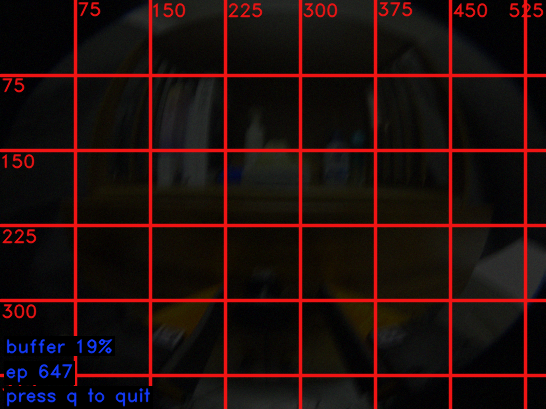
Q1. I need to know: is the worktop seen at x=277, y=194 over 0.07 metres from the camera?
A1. yes

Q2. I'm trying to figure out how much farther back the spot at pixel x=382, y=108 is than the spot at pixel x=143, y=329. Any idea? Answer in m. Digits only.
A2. 0.315

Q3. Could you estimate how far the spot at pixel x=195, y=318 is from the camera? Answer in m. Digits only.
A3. 0.087

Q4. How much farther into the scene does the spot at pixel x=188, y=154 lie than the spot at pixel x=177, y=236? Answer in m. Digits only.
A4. 0.183

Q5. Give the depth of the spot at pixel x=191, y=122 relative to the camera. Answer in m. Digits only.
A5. 0.325

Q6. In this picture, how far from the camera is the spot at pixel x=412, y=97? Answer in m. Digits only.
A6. 0.240

